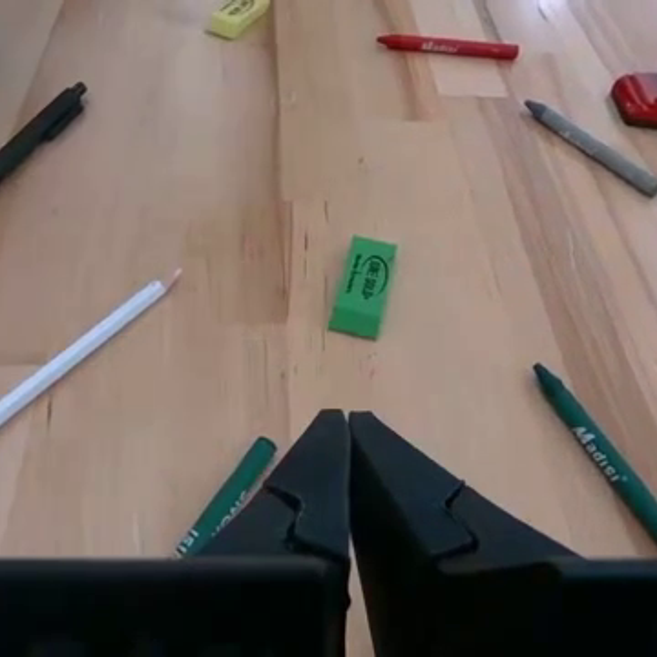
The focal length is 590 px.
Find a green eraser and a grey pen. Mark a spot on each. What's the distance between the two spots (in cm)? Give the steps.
Green eraser: pixel (362, 292), depth ≈ 24.4 cm
Grey pen: pixel (634, 174), depth ≈ 30.0 cm
Difference in the image plane ≈ 15.9 cm
Depth difference = 30.0 − 24.4 = 5.6 cm
Straight-line distance = √(difference in the image plane² + depth difference²) = √(15.9² + 5.6²) = 16.9 cm
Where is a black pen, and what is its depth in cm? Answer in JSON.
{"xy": [46, 126], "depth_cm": 29.7}
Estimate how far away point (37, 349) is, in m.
0.229
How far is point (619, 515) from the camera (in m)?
0.201
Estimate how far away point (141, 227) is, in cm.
26.9
